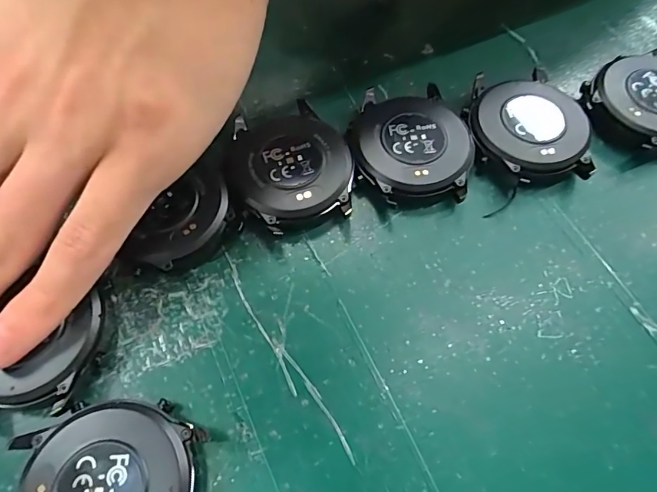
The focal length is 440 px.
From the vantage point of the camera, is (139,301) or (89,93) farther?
(139,301)

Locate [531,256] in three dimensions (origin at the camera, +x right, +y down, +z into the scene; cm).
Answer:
(7.0, 0.4, 15.3)

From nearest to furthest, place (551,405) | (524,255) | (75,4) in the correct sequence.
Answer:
(75,4) < (551,405) < (524,255)

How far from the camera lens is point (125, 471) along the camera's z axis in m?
0.115

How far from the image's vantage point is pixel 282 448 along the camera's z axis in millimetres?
127

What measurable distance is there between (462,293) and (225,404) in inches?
3.28

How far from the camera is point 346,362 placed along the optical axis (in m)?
0.137

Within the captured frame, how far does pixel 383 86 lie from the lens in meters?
0.188

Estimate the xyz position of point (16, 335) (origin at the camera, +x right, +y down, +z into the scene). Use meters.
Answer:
(-0.086, 0.025, 0.121)

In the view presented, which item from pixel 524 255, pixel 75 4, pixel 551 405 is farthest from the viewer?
pixel 524 255

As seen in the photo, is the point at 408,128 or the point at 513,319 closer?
the point at 513,319

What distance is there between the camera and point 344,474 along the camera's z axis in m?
0.124

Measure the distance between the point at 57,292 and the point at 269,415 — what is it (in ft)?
0.229

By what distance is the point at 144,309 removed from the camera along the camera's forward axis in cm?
14.5

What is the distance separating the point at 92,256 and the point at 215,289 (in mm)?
39

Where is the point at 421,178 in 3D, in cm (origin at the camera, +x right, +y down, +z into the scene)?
(3.3, -2.4, 15.6)

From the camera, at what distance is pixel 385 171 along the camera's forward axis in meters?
0.157

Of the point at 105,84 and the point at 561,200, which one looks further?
the point at 561,200

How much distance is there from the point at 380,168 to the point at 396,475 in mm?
98

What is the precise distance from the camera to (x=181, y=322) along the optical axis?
0.143m

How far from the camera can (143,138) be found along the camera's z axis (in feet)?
0.389

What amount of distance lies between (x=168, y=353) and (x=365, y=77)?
0.136m

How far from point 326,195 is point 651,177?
0.121 metres
